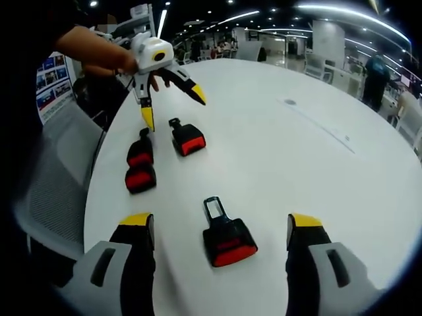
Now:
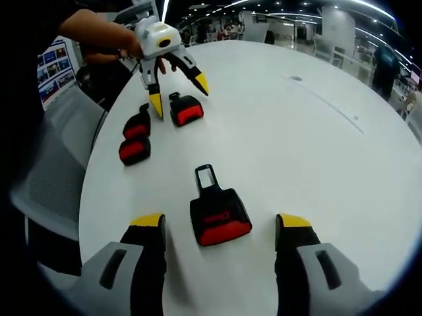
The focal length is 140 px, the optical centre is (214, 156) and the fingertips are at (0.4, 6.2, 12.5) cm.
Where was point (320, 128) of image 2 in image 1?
[313, 155]
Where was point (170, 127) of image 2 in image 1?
[173, 156]
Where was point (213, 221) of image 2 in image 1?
[224, 247]
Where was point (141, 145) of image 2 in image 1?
[147, 175]
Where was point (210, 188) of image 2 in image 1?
[219, 218]
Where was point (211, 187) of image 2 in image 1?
[220, 218]
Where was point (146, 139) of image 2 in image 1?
[150, 167]
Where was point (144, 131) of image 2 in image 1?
[147, 159]
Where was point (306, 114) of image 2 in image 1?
[301, 141]
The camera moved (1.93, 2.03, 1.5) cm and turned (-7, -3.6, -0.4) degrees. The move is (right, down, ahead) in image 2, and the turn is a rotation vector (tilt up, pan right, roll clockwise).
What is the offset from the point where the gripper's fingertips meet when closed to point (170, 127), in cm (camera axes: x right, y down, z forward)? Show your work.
In image 1: (173, 156)
Lens distortion: too large to triangulate
Depth by eye ~ 24.4 cm
Right of the camera ~ -8.1 cm
Down from the camera ~ -5.4 cm
From the fingertips = (right, down, depth) - fingertips = (-8.1, -5.4, 24.4) - (0.4, 6.2, 12.5) = (-8.5, -11.6, 11.9) cm
Between the fingers? no
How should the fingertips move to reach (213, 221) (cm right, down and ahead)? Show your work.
In image 1: (224, 247)
Lens distortion: too large to triangulate
Depth by eye ~ 10.2 cm
Right of the camera ~ -0.1 cm
Down from the camera ~ 5.1 cm
From the fingertips = (right, down, depth) - fingertips = (-0.1, 5.1, 10.2) - (0.4, 6.2, 12.5) = (-0.5, -1.1, -2.3) cm
Between the fingers? maybe
